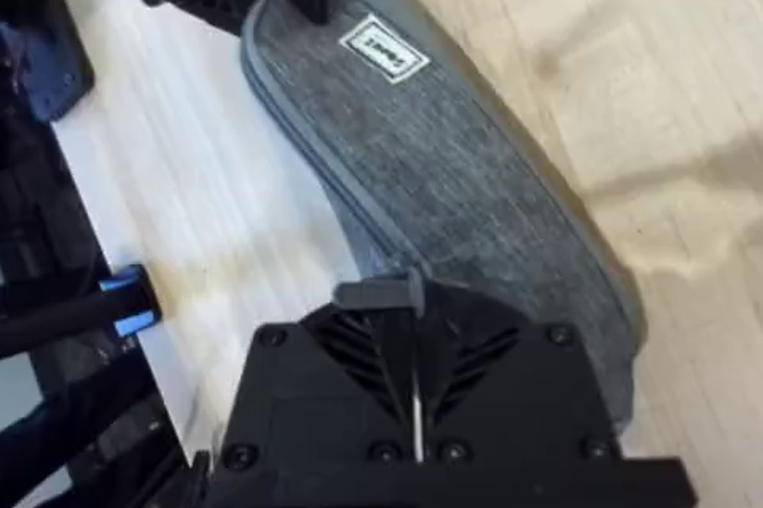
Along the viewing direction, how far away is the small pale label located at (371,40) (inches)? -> 9.5 inches.
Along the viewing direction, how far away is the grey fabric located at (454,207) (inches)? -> 8.5 inches.
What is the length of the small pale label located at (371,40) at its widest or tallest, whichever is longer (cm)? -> 3.2 centimeters.
